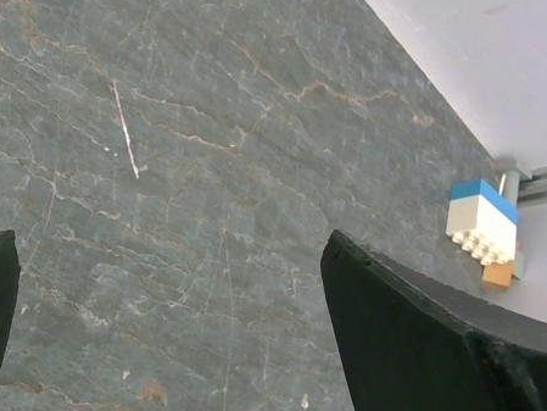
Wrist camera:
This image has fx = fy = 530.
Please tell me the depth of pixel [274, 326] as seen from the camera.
Approximately 38.8 centimetres.
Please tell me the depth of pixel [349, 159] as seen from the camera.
Approximately 48.2 centimetres.
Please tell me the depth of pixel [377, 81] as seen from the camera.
Approximately 53.5 centimetres.
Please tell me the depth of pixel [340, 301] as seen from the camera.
Approximately 13.9 centimetres.
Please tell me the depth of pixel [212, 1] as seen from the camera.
Approximately 41.5 centimetres.
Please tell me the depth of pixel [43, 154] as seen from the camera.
Approximately 29.7 centimetres.
